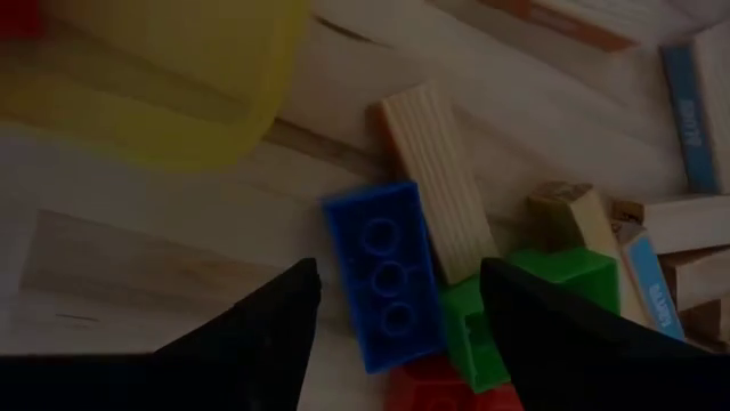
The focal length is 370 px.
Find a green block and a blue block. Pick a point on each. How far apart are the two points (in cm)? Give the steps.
Green block: at (576, 268), depth ≈ 13.7 cm
Blue block: at (373, 216), depth ≈ 13.1 cm
Offset in the image plane ≈ 7.8 cm
Depth offset = 13.7 − 13.1 = 0.6 cm
Total distance = √(offset in the image plane² + depth offset²) = √(7.8² + 0.6²) = 7.8 cm
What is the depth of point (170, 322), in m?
0.137
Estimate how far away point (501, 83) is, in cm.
15.2
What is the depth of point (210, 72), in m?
0.124
